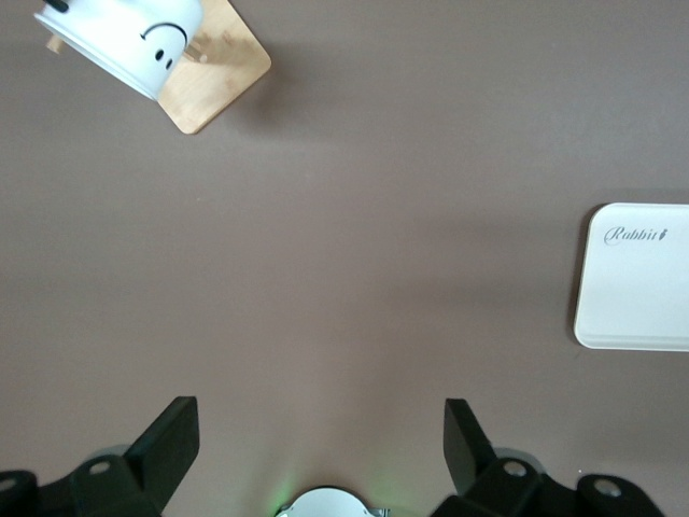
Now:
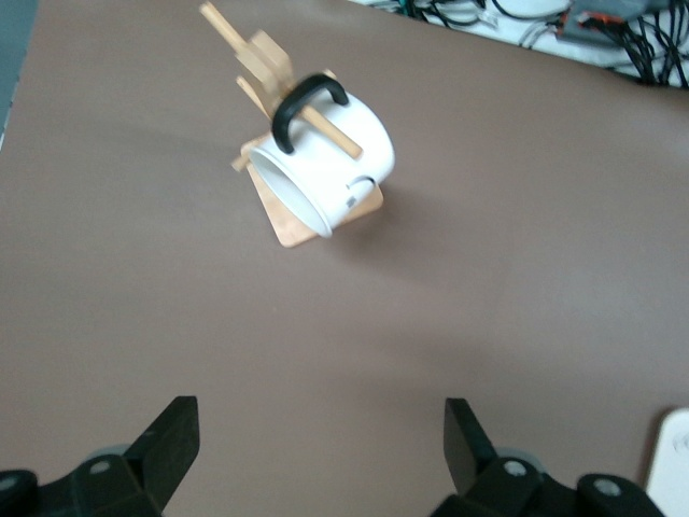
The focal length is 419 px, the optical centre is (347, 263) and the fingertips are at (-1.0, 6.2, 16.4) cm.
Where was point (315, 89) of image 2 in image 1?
out of view
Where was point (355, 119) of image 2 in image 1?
out of view
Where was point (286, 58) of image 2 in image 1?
out of view
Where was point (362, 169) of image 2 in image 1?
[155, 14]
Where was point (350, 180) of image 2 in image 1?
[144, 29]
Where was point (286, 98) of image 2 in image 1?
out of view
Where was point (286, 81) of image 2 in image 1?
out of view
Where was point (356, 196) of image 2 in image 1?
[164, 48]
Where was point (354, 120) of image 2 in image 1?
out of view
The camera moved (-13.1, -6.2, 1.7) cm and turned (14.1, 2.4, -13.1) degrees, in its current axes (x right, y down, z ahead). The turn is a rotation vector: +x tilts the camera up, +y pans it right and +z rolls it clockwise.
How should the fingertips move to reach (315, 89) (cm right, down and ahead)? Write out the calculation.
Same point in image 1: out of view, so can't triangulate
Depth: about 28.4 cm
Right of the camera = (x - centre x) * depth / focal length = (315 - 347) * 28.4 / 419 = -2.2 cm
Down from the camera = (y - centre y) * depth / focal length = (89 - 263) * 28.4 / 419 = -11.8 cm
From the fingertips = (right, down, depth) - fingertips = (-2.2, -11.8, 28.4) - (-1.0, 6.2, 16.4) = (-1.2, -18.0, 12.0) cm
Between the fingers? no
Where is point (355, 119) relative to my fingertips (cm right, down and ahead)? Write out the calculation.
Same point in image 1: out of view, so can't triangulate
Depth: about 31.5 cm
Right of the camera = (x - centre x) * depth / focal length = (355 - 347) * 31.5 / 419 = 0.6 cm
Down from the camera = (y - centre y) * depth / focal length = (119 - 263) * 31.5 / 419 = -10.8 cm
From the fingertips = (right, down, depth) - fingertips = (0.6, -10.8, 31.5) - (-1.0, 6.2, 16.4) = (1.6, -17.0, 15.1) cm
Between the fingers? no
